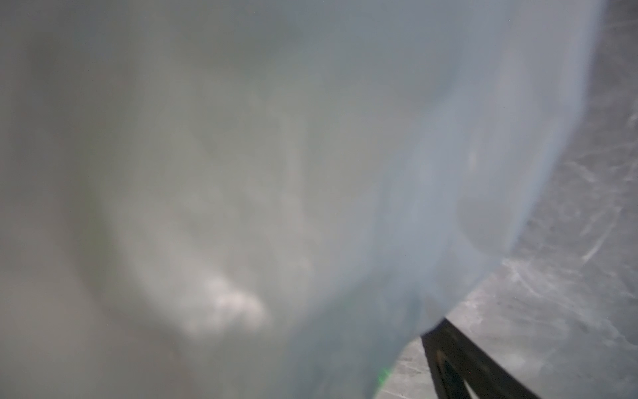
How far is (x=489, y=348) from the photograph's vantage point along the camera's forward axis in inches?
5.20

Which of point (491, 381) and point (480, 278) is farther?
point (480, 278)

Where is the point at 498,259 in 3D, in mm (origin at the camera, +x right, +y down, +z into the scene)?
(91, 30, 109)

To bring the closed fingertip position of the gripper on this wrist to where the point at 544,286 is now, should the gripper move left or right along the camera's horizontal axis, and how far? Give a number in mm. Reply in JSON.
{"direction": "right", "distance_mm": 119}

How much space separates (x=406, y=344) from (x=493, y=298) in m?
0.05

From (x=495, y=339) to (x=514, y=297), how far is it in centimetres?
3.0

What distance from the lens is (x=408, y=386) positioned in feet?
0.49

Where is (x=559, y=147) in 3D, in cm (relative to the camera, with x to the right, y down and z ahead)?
(9.7, -1.7, 8.8)

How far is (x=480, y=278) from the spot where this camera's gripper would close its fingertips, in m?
0.09

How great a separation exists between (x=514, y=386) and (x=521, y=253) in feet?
0.24

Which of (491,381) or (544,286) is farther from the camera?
(544,286)

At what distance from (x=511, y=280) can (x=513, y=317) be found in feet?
0.08

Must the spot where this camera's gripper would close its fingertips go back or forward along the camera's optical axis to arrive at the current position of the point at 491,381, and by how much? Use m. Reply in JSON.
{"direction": "back", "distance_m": 0.035}

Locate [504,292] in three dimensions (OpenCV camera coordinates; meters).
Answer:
(0.101, 0.049, 0.117)

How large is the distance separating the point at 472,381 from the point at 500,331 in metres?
0.09

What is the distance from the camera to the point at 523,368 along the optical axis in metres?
0.14

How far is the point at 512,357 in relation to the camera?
0.439ft

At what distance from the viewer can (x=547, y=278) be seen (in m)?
0.11

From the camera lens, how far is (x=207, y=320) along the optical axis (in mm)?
129

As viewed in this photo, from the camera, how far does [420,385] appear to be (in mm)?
148

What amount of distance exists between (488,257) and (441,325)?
4.9 centimetres

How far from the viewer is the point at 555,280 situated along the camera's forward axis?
4.40 inches

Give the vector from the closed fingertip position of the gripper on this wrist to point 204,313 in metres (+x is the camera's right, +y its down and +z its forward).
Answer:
(-0.060, 0.014, 0.033)

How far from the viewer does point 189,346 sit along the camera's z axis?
0.09 metres
